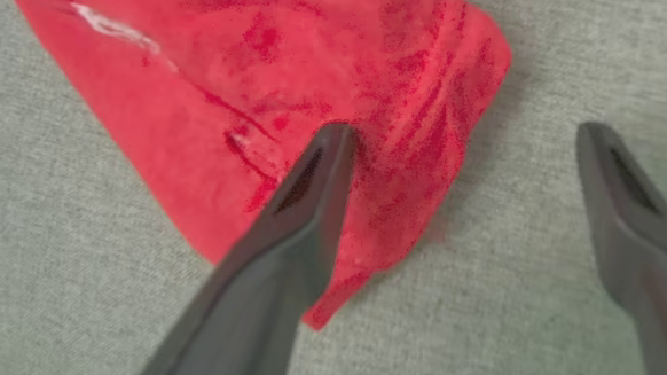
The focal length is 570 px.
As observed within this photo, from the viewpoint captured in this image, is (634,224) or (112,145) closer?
(634,224)

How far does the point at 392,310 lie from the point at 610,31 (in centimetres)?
8.4

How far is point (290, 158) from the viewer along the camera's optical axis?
12.3 centimetres

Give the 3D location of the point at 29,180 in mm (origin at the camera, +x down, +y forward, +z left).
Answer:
(-3, 185, 88)

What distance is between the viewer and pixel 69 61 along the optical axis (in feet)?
0.45

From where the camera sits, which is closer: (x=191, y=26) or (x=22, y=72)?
(x=191, y=26)

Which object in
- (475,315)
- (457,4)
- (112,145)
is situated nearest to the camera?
(457,4)

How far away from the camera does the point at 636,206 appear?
78 millimetres

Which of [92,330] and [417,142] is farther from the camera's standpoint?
[92,330]

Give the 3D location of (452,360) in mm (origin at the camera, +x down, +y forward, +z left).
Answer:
(41, 135, -28)

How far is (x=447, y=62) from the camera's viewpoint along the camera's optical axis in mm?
105

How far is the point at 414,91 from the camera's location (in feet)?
0.35

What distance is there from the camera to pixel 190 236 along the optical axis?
141 millimetres

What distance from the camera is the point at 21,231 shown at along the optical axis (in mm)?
187

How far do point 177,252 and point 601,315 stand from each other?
0.11 m

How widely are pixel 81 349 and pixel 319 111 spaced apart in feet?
0.36

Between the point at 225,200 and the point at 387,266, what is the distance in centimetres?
3.9

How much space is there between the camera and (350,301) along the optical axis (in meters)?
0.14

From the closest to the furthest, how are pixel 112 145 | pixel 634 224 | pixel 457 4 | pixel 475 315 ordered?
pixel 634 224 → pixel 457 4 → pixel 475 315 → pixel 112 145

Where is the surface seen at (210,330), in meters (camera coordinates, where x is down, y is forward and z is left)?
(0.017, 0.075, 0.014)

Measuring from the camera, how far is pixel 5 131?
0.616 feet

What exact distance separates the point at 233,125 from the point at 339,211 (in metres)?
0.04

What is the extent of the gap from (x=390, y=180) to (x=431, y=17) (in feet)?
0.11
